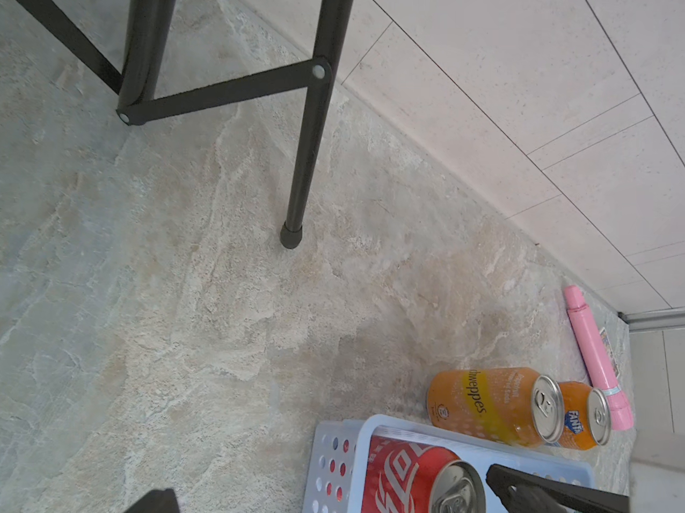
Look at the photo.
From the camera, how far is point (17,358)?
Roughly 199 millimeters
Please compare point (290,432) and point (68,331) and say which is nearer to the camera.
Point (68,331)
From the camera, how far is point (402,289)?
Roughly 385 millimeters
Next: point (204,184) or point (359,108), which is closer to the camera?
Point (204,184)
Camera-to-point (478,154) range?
Roughly 485 millimeters
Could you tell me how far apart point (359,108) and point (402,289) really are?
Roughly 193 millimeters
